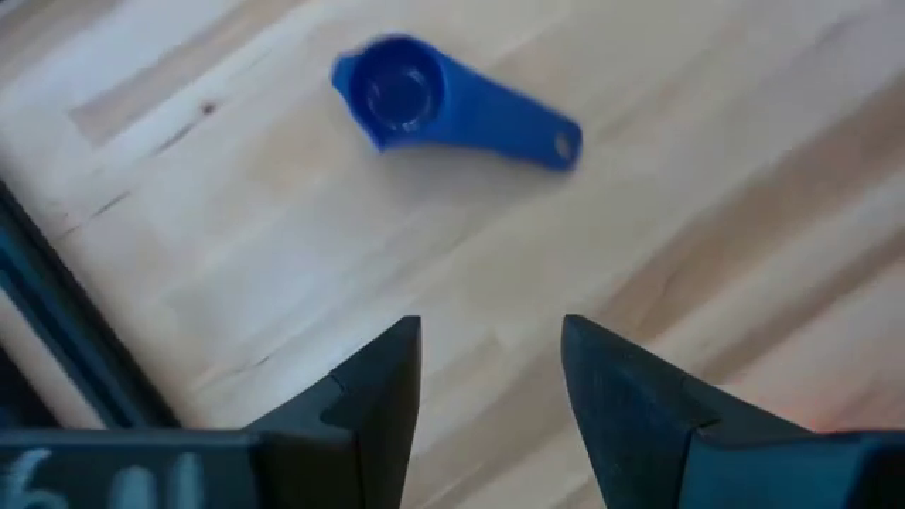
**Question:** Looking at the wrist camera feed, what's the up/down separation between the blue measuring cup and the gripper's pointing line? Answer in cm.
**Answer:** Up: 4.7 cm

**Question:** lateral offset of the blue measuring cup from the gripper fingers? Answer in cm.
**Answer:** Left: 1.3 cm

**Question:** how far do the fingers have to go forward to get to the blue measuring cup
Answer in cm.
**Answer:** About 14.7 cm

